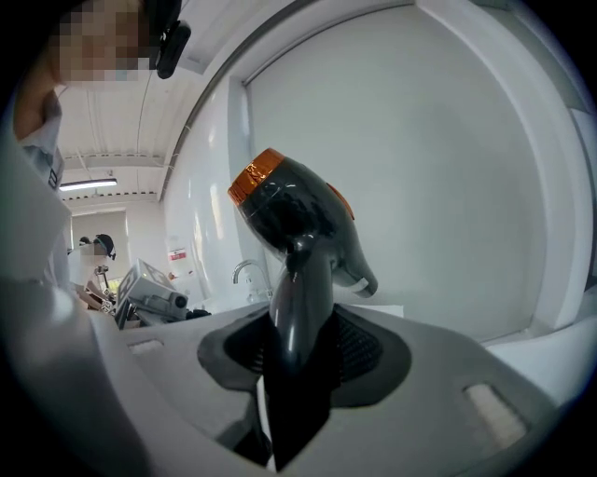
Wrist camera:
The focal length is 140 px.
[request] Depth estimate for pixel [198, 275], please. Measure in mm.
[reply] Roughly 1423 millimetres from the viewpoint.
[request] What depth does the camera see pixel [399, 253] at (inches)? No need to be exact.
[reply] Approximately 20 inches.
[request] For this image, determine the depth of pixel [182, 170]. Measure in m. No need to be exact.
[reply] The depth is 1.56 metres.
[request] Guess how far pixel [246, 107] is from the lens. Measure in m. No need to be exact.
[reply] It's roughly 0.94 metres from the lens.
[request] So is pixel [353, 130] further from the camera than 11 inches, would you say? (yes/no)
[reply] yes
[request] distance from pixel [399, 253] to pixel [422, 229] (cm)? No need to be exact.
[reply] About 13 centimetres.
